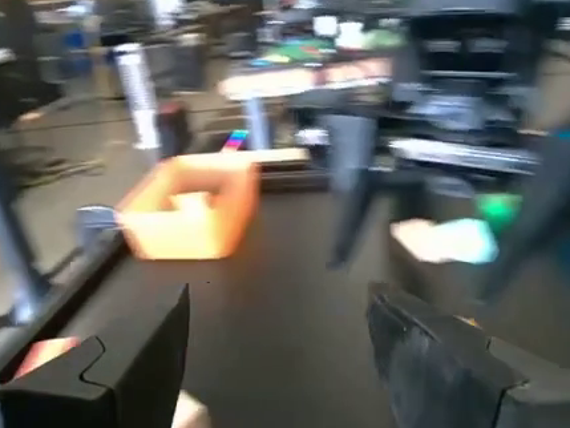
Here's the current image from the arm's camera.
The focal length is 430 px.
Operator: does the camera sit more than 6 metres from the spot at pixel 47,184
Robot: No.
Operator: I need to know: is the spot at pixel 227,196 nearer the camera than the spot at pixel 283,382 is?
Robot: No.
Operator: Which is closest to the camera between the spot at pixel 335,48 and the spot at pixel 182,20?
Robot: The spot at pixel 335,48.
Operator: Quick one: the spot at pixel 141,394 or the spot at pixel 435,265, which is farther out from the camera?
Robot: The spot at pixel 435,265.
